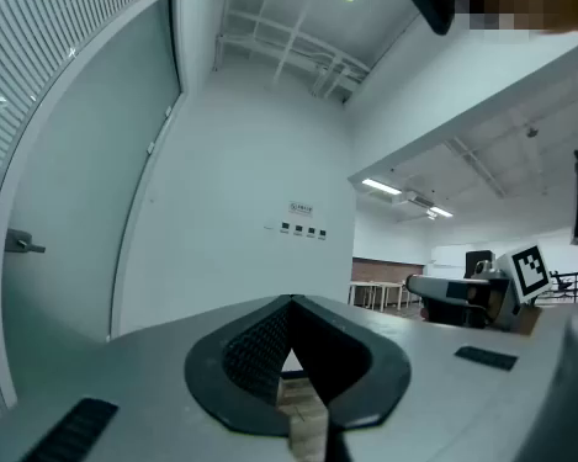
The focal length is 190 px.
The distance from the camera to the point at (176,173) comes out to 1.4 meters.
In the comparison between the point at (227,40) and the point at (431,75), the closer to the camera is the point at (431,75).
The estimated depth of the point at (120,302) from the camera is 1.1 meters.
